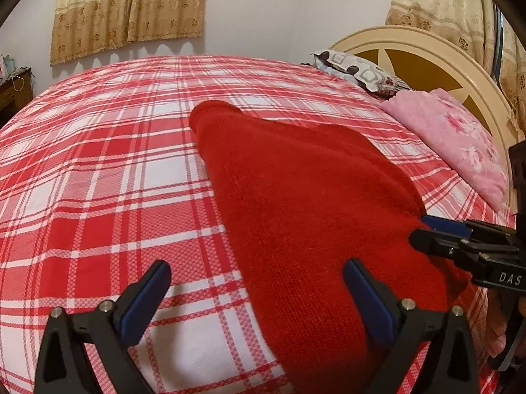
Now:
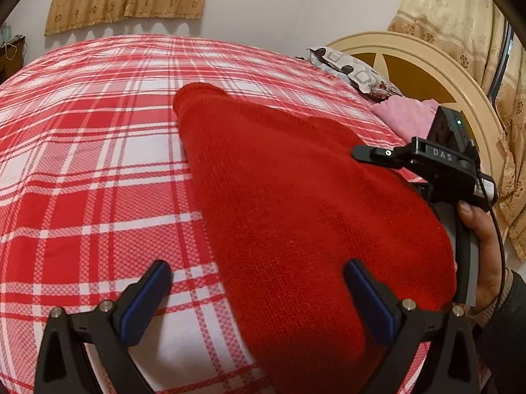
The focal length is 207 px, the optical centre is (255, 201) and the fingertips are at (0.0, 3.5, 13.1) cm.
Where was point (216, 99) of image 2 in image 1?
[231, 115]
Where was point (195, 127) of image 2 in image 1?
[213, 144]
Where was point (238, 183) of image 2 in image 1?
[259, 195]
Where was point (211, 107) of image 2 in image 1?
[227, 123]
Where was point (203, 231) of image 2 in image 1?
[223, 243]
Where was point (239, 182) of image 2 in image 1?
[260, 194]
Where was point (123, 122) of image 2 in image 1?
[141, 147]
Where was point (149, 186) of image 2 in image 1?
[170, 205]
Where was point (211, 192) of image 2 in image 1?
[234, 204]
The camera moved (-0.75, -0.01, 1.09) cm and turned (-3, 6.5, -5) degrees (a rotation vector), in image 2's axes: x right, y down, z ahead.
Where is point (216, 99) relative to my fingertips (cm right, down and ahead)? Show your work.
Match in image 1: (231, 115)
Lens distortion: too large to triangulate
Depth ≈ 16.5 cm
Right of the camera ≈ -3.4 cm
Down from the camera ≈ -9.1 cm
Offset = (right, down, depth) − fingertips = (-3.4, -9.1, 16.5) − (0.0, 3.5, 13.1) = (-3.4, -12.6, 3.4) cm
Would the fingertips close on that exact spot? no
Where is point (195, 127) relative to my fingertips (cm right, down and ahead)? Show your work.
Match in image 1: (213, 144)
Lens distortion: small
Corrected for the turn = (213, 144) rotated by (3, -6.5, 5) degrees = (193, 126)
Parallax in x = 193 − 195 = -2 px, too small to triangulate
Depth ≈ 14.4 cm
Right of the camera ≈ -4.6 cm
Down from the camera ≈ -5.6 cm
Offset = (right, down, depth) − fingertips = (-4.6, -5.6, 14.4) − (0.0, 3.5, 13.1) = (-4.6, -9.1, 1.3) cm
Would the fingertips close on that exact spot? no
